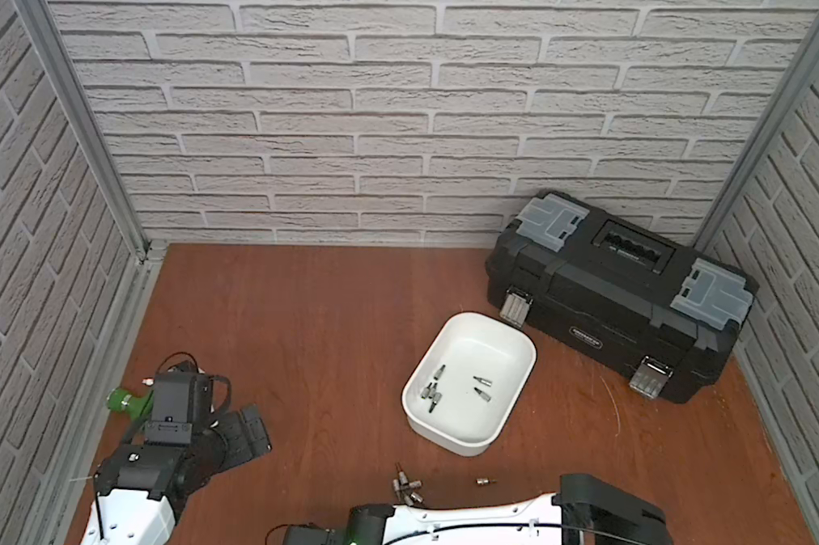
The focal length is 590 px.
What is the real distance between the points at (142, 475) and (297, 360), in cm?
51.2
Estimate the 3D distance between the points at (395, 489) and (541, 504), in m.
0.423
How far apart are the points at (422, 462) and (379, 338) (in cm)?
26.1
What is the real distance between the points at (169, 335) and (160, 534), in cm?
61.2
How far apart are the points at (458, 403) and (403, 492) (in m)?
0.184
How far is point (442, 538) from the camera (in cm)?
53.5
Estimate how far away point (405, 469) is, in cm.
92.5
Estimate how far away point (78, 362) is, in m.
1.037
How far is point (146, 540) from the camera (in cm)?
50.8
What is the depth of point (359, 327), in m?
1.098
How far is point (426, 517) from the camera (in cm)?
55.9
